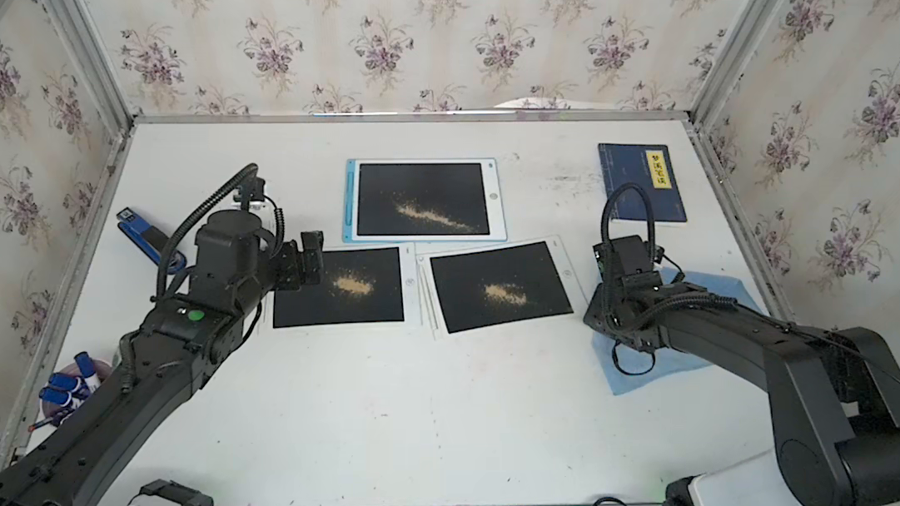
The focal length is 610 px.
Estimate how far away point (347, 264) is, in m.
1.014
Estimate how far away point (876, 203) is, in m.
0.866
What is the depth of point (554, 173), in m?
1.153
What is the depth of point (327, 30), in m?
1.138
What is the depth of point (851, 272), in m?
0.901
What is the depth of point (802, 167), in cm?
100.9
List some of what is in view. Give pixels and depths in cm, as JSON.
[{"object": "blue framed drawing tablet", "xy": [387, 201], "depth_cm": 109.8}]
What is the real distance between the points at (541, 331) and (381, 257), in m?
0.282
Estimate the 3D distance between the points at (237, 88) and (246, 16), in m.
0.174
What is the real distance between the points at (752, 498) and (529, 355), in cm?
38.5
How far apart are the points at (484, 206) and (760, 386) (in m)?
0.597
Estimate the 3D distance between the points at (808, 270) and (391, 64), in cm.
80.4
